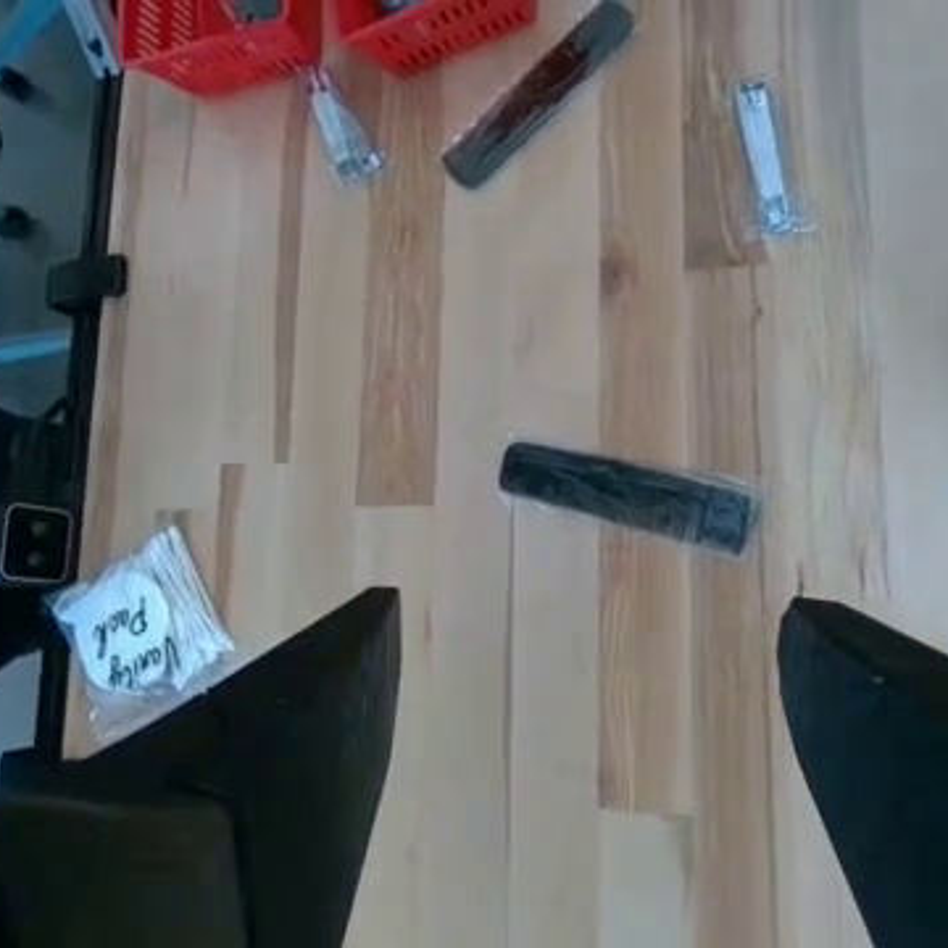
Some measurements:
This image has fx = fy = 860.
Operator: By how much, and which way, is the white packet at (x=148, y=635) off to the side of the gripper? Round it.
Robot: left by 20 cm
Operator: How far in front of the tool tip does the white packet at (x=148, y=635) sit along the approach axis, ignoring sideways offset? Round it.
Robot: ~30 cm
